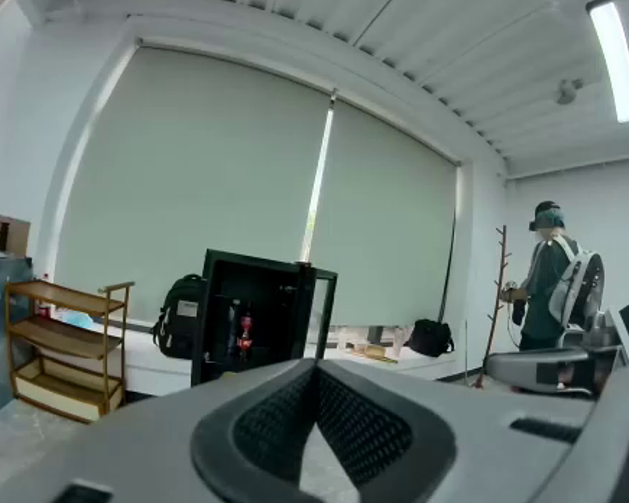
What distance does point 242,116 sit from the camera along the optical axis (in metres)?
1.449

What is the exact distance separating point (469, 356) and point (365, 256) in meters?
1.922

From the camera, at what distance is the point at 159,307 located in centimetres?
124.4

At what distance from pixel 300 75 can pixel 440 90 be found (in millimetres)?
1467

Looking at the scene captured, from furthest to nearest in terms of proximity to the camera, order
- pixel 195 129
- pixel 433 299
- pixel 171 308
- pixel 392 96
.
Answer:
pixel 433 299, pixel 392 96, pixel 195 129, pixel 171 308

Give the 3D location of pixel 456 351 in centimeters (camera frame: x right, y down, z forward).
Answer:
(158.0, 112.0, 204.8)

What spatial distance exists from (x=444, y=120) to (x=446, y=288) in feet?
6.367

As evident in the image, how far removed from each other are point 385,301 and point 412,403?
202.4cm

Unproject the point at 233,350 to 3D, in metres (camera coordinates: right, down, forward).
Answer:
(-0.396, 0.483, 0.973)

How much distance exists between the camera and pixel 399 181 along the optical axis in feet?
6.643

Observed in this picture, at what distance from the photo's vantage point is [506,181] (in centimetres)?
266.7

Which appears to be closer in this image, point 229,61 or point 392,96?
point 229,61

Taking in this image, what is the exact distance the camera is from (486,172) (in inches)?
95.74

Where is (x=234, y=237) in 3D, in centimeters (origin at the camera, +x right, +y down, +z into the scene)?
(-54.5, -9.5, 144.5)

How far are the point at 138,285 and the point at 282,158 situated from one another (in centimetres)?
135.2

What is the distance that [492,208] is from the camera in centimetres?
243.6

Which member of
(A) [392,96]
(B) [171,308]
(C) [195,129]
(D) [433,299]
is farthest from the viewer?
(D) [433,299]

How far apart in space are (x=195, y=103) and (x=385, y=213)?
5.914ft

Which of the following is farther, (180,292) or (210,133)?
(210,133)

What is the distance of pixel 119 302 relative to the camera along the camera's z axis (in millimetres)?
935

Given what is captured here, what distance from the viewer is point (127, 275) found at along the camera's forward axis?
115.9 cm

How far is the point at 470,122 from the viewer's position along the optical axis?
2.119m

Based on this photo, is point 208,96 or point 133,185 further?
point 208,96
